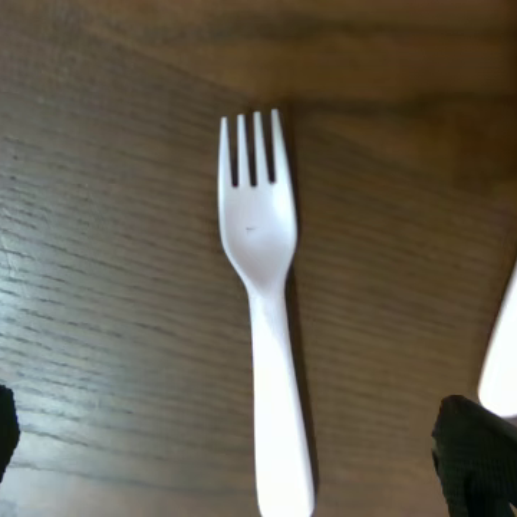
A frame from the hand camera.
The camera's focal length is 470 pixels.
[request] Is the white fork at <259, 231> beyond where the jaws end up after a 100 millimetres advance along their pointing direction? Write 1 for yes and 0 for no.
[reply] 0
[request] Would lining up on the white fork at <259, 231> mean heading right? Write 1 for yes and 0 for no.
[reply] 1
